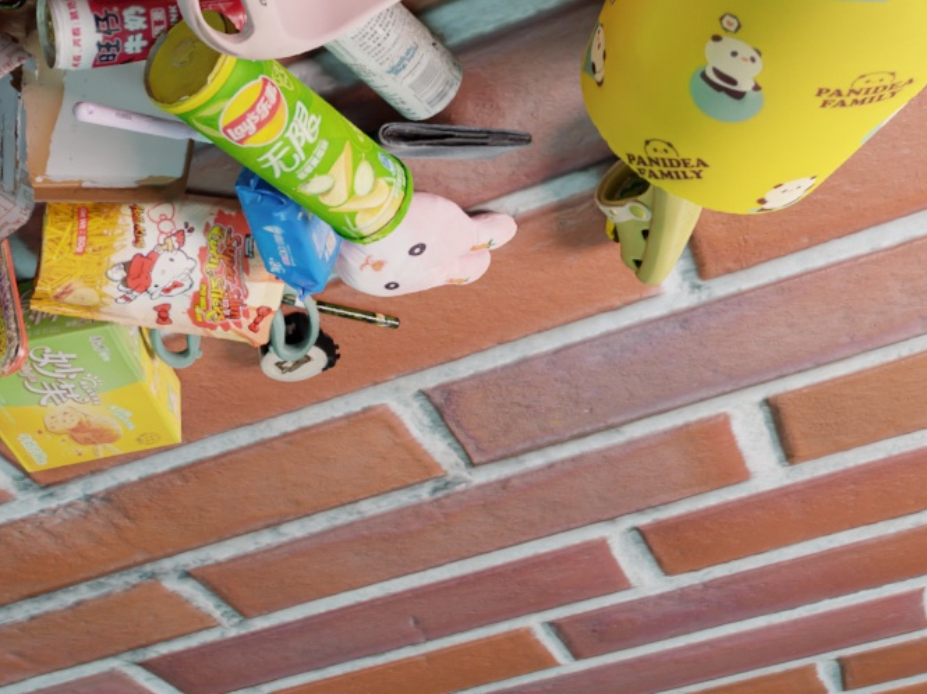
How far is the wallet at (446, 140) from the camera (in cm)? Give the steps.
Edge pixels: (377, 139), (531, 143)
True size across the line of sight ≈ 11.7 cm
Size in pixels = √((531 − 377)² + (143 − 139)²) = 154 px
Focal length ≈ 1280 px
Depth = focal length × true size ÷ size in pixels = 1280 × 11.7 ÷ 154 = 97.2 cm
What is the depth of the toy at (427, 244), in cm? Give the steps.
Edge pixels: (336, 261), (517, 229)
True size across the line of sight ≈ 15.6 cm
Size in pixels = √((517 − 336)² + (261 − 229)²) = 184 px
Depth = focal length × true size ÷ size in pixels = 1280 × 15.6 ÷ 184 = 108.5 cm
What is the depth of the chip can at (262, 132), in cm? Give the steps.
Edge pixels: (157, 42), (403, 218)
True size across the line of sight ≈ 20.5 cm
Size in pixels = √((403 − 157)² + (218 − 42)²) = 302 px
Depth = focal length × true size ÷ size in pixels = 1280 × 20.5 ÷ 302 = 86.9 cm
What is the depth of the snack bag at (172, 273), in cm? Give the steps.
Edge pixels: (41, 249), (283, 284)
True size across the line of sight ≈ 19.9 cm
Size in pixels = √((283 − 41)² + (284 − 249)²) = 245 px
Depth = focal length × true size ÷ size in pixels = 1280 × 19.9 ÷ 245 = 104.0 cm
